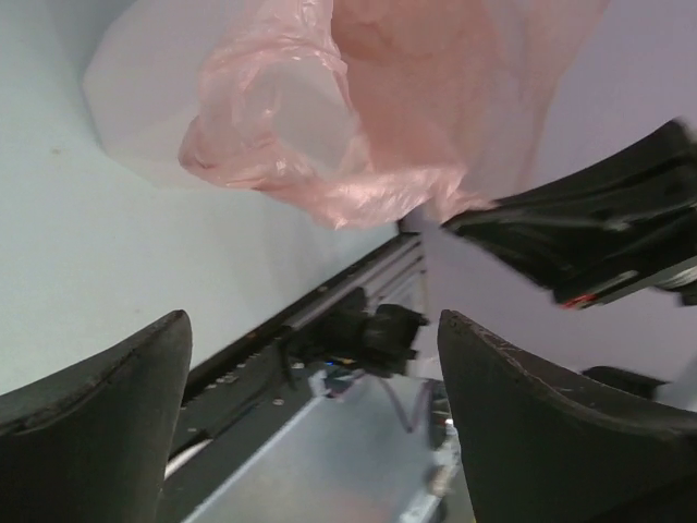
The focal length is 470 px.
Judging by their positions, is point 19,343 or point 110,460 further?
point 19,343

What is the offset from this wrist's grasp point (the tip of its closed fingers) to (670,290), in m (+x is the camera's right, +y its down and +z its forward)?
(0.198, -0.002, 0.133)

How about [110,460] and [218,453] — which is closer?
[110,460]

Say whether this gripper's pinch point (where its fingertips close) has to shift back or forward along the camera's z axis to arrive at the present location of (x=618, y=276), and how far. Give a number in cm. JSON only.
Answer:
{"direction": "forward", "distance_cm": 11.6}

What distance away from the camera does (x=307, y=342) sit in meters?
0.646

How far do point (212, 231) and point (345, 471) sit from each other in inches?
18.14

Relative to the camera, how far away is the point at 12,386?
35.9 cm

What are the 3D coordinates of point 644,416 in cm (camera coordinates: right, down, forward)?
(4.2, 2.2, 7.0)

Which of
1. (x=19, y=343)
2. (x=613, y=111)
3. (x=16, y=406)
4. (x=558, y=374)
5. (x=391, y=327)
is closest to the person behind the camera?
(x=16, y=406)

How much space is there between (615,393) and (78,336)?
1.405ft

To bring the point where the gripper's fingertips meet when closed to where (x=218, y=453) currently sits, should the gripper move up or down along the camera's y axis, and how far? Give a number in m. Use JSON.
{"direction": "down", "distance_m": 0.204}

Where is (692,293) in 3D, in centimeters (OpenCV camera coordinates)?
(20.2, 1.9, 28.8)

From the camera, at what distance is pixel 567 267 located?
0.942 feet

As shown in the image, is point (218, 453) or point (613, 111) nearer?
point (218, 453)

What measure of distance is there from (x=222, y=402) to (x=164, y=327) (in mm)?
448

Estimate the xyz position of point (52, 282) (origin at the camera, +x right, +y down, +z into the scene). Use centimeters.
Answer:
(-25.2, 1.8, 38.0)

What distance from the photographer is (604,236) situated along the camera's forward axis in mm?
266

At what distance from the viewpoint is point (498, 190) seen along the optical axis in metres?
0.313

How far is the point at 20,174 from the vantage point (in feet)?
1.170

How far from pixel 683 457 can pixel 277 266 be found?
1.860 ft

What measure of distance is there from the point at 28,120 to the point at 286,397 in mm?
433

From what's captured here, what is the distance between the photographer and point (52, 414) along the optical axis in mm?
69

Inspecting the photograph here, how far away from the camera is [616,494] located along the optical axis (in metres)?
0.063

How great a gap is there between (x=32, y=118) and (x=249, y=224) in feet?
0.831

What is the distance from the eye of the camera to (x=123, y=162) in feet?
1.390

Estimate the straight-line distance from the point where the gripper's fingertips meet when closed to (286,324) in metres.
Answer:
0.486

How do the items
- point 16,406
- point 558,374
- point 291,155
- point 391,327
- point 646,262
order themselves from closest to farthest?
point 16,406 → point 558,374 → point 291,155 → point 646,262 → point 391,327
